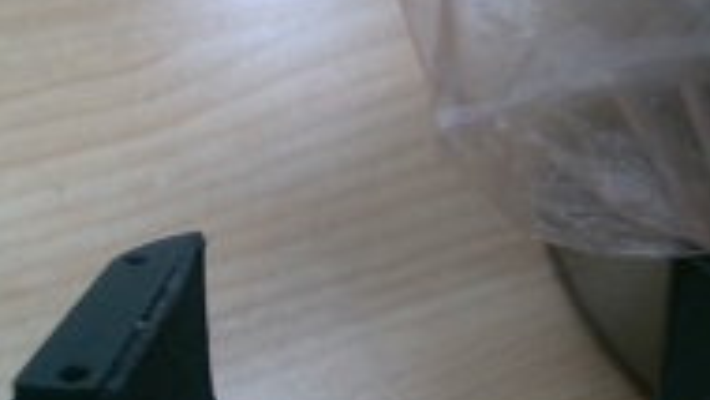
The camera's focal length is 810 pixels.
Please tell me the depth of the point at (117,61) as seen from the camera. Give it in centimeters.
17.6 centimeters
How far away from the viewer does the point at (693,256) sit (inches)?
3.6 inches
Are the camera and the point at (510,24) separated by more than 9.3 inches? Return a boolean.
false
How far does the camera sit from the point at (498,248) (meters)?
0.150 meters
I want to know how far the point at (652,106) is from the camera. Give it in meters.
0.087 meters
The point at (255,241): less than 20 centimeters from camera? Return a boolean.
true
